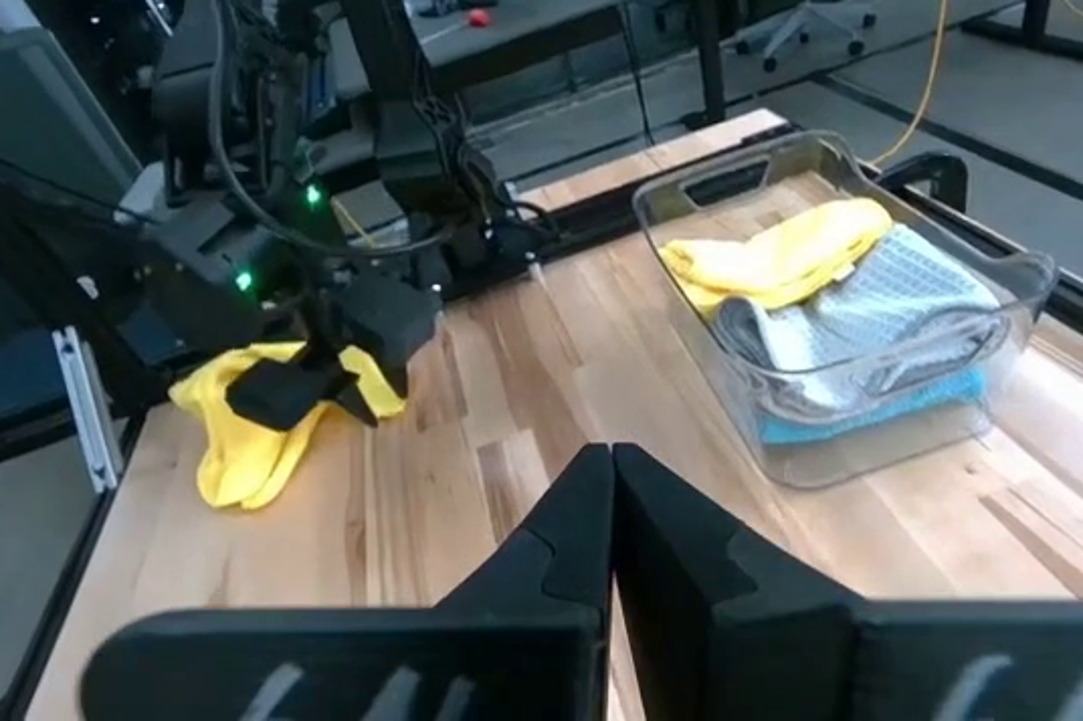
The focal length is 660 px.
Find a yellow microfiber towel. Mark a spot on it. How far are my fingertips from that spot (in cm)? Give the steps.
Where the fingertips would meet: at (616, 473), depth ≈ 10.9 cm
Yellow microfiber towel: at (776, 267), depth ≈ 45.8 cm
Ahead = object depth - fingertip depth = 45.8 - 10.9 = 34.9 cm
Right of the fingertips ≈ 14.6 cm
Down from the fingertips ≈ -8.4 cm
Straight-line distance = sqrt(ahead^2 + right^2 + down^2) = sqrt(34.9^2 + 14.6^2 + (-8.4)^2) = 38.8 cm
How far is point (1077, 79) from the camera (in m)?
2.639
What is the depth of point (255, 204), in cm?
34.4
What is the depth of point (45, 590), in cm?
48.6
